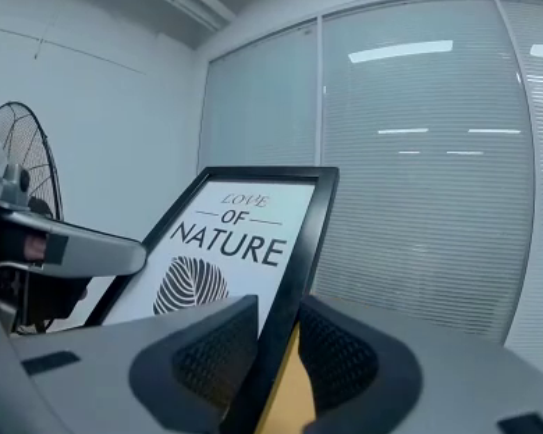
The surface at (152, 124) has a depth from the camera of 1.5 m.
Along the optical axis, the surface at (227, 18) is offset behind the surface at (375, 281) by 0.3 m.
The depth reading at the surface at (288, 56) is 1.1 m.
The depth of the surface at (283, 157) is 1.2 m.
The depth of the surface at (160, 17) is 1.3 m.
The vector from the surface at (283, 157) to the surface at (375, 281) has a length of 0.9 m.
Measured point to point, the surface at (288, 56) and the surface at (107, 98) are 1.3 m apart.
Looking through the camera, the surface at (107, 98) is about 1.2 m away.
